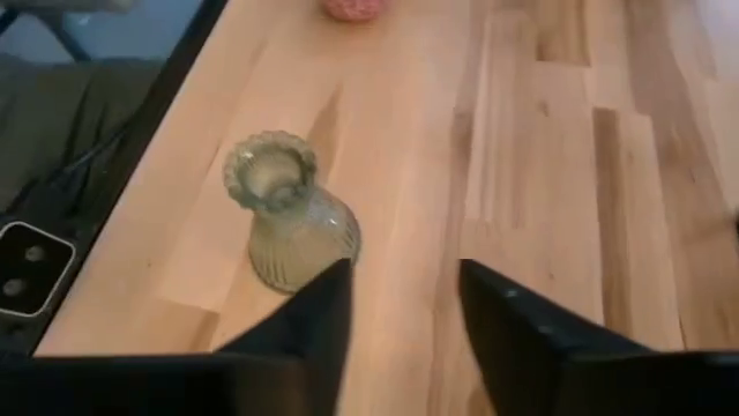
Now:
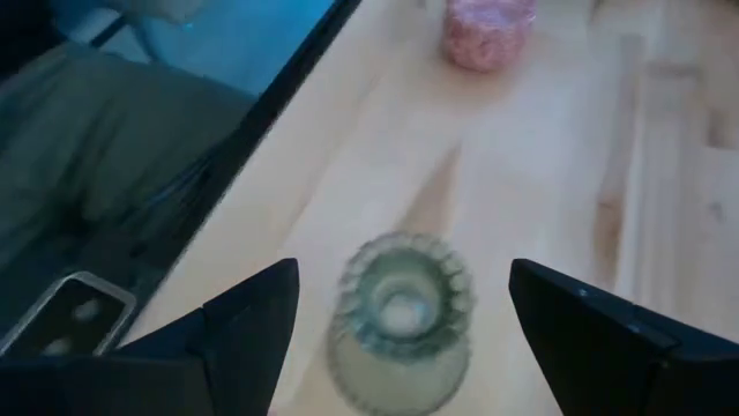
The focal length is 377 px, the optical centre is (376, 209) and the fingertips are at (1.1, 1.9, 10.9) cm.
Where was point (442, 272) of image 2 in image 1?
[300, 155]
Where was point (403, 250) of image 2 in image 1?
[269, 144]
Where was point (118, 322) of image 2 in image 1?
[67, 265]
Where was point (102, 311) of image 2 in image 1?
[48, 256]
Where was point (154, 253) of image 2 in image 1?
[87, 211]
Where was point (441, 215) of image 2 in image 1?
[333, 139]
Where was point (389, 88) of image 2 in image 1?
[279, 46]
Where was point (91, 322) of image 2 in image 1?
[43, 265]
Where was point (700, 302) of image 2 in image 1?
[533, 182]
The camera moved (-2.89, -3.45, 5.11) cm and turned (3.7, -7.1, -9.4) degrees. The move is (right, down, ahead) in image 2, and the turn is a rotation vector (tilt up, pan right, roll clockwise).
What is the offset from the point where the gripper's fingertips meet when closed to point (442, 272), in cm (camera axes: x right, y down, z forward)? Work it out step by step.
Same point in image 1: (300, 155)
Lens distortion: small
With the camera's turn undone = (300, 155) rotated by (-3.7, 7.1, 9.4) degrees = (355, 173)
Shift in y = 173 − 272 = -99 px
Pixels from centre = 173 − 209 = -36 px
Depth = (focal length × move down − pixels from centre × move ahead) / shift = (377 × (-3.45) − (-36) × 5.11) / (-99) = (-1300.65 − (-183.96)) / (-99) = -1116.69 / (-99) = 11.3 cm
Right of the camera = (x − centre x) × depth / focal length = (442 − 376) × 11.3 / 377 = 2.0 cm
Down from the camera = (y − centre y) × depth / focal length = (272 − 209) × 11.3 / 377 = 1.9 cm
Offset = (right, down, depth) − fingertips = (2.0, 1.9, 11.3) − (1.1, 1.9, 10.9) = (0.9, 0.0, 0.4) cm
Would the fingertips close on that exact spot? yes
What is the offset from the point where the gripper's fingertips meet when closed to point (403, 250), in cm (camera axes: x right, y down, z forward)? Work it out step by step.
Same point in image 1: (269, 144)
Lens distortion: small
With the camera's turn undone = (269, 144) rotated by (-3.7, 7.1, 9.4) degrees = (328, 158)
Shift in y = 158 − 250 = -92 px
Pixels from centre = 158 − 209 = -51 px
Depth = (focal length × move down − pixels from centre × move ahead) / shift = (377 × (-3.45) − (-51) × 5.11) / (-92) = (-1300.65 − (-260.61)) / (-92) = -1040.04 / (-92) = 11.3 cm
Right of the camera = (x − centre x) × depth / focal length = (403 − 376) × 11.3 / 377 = 0.8 cm
Down from the camera = (y − centre y) × depth / focal length = (250 − 209) × 11.3 / 377 = 1.2 cm
Offset = (right, down, depth) − fingertips = (0.8, 1.2, 11.3) − (1.1, 1.9, 10.9) = (-0.3, -0.7, 0.4) cm
Would the fingertips close on that exact spot? maybe
